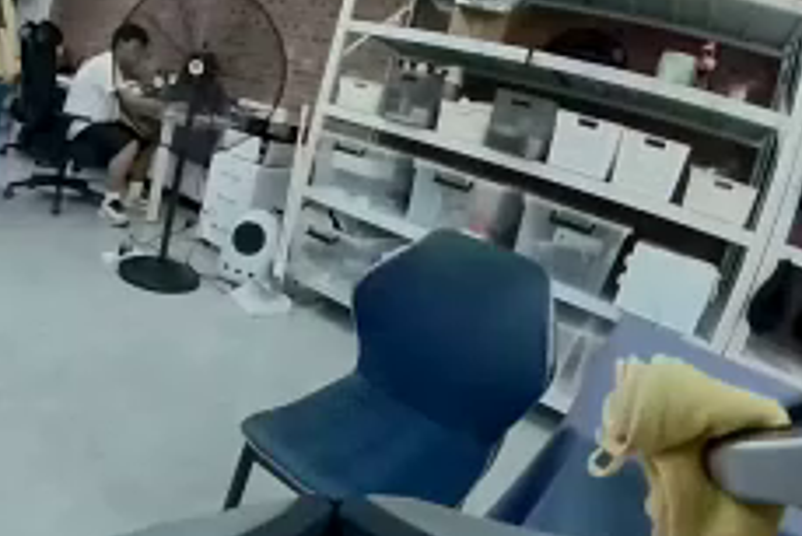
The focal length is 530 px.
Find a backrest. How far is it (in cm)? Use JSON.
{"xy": [457, 317], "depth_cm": 111.5}
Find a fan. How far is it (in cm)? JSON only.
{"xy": [215, 43], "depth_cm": 238.0}
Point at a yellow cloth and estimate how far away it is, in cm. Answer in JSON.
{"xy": [667, 411], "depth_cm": 19.5}
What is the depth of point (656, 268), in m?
1.835
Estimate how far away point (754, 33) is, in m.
1.916
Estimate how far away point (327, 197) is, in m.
2.652
